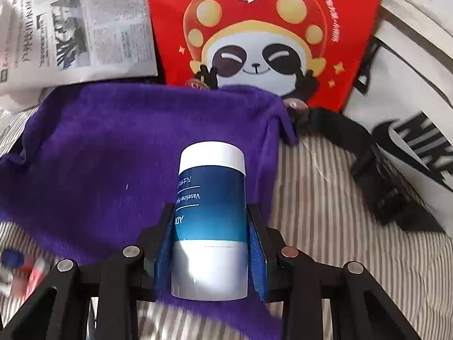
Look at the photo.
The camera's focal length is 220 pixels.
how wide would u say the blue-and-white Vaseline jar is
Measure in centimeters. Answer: 3 cm
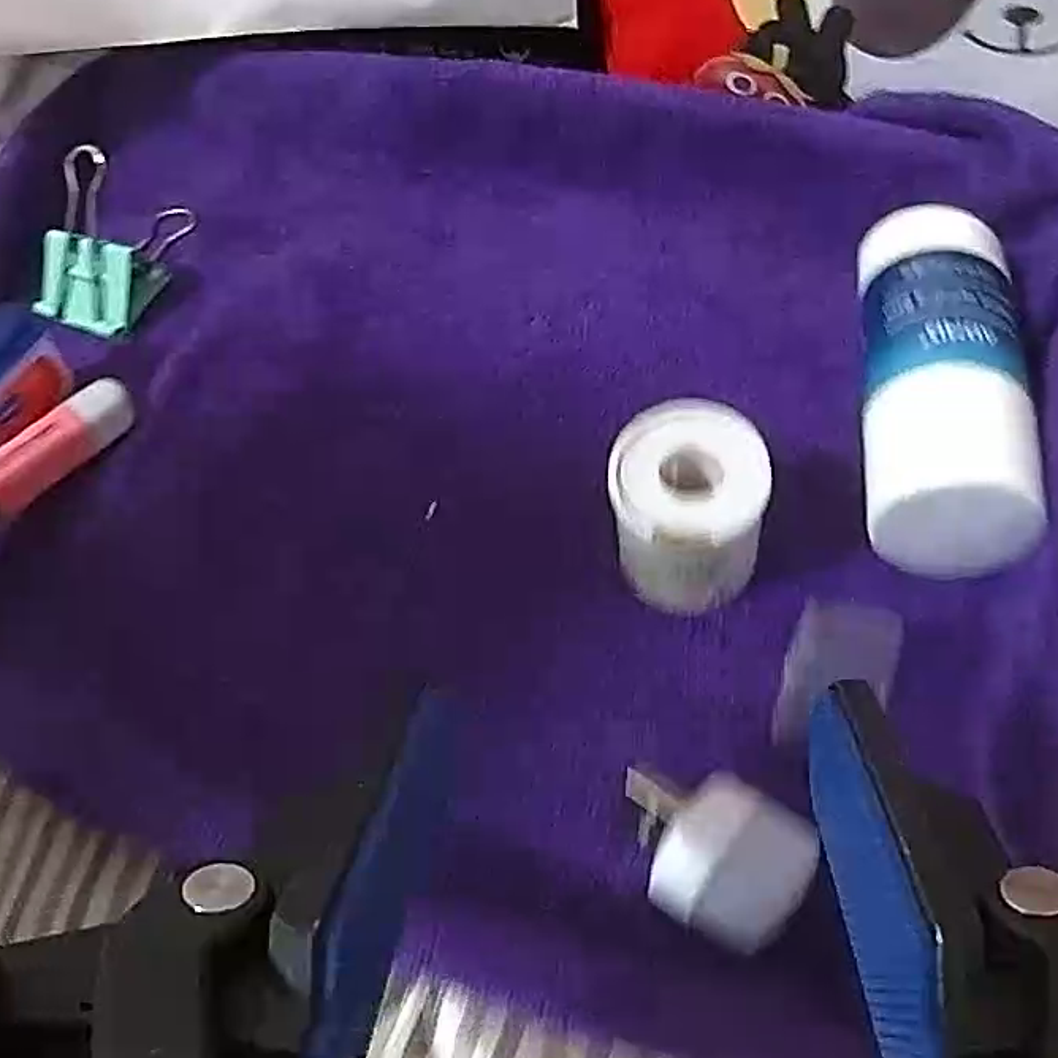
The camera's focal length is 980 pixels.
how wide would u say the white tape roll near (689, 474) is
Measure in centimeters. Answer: 3 cm
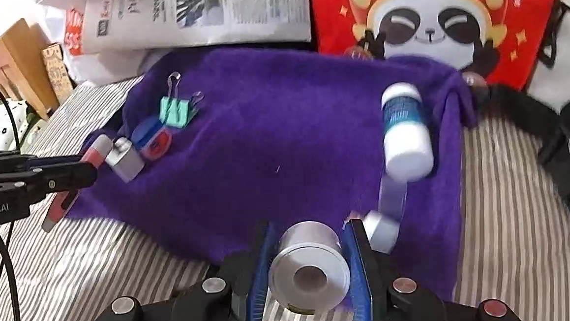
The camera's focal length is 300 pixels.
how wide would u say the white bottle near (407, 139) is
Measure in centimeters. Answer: 3 cm
